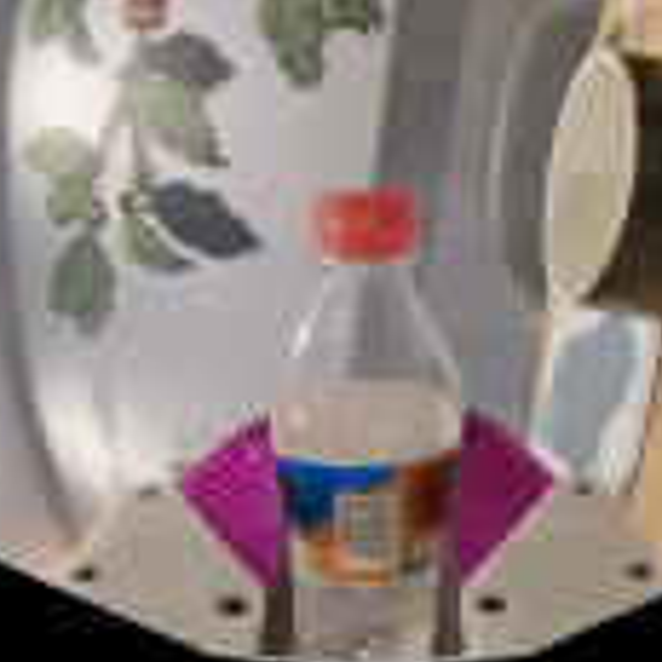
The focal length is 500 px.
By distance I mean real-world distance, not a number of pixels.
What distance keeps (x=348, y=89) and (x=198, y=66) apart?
39.9 centimetres

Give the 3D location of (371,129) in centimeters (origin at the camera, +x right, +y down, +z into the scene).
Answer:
(9.3, -47.5, 112.5)

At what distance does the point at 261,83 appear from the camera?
1.118 m

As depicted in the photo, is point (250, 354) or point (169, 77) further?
point (250, 354)

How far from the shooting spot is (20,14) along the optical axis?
1.136 metres

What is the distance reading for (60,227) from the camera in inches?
55.07

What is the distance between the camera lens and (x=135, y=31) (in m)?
1.109

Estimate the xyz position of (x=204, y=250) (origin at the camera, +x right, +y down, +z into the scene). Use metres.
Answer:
(-0.346, -0.209, 1.332)

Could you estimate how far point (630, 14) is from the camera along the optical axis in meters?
0.297

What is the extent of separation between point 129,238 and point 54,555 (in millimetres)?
2178

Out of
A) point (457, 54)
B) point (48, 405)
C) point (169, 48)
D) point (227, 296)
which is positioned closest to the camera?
point (457, 54)

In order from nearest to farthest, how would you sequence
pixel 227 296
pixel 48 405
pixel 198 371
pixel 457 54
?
pixel 457 54, pixel 227 296, pixel 198 371, pixel 48 405

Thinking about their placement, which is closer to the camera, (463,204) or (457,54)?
(457,54)

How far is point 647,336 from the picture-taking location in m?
0.272

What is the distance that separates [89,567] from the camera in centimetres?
8.2

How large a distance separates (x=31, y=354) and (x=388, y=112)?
4.983 feet

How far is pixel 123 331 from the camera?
1.501 m

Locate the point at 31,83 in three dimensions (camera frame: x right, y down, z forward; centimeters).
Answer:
(-96.1, -70.0, 122.4)

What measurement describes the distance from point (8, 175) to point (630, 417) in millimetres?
1758

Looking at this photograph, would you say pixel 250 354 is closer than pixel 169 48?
No

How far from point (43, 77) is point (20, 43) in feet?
0.577

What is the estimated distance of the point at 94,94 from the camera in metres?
1.203

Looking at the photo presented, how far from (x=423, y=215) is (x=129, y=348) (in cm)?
99.0
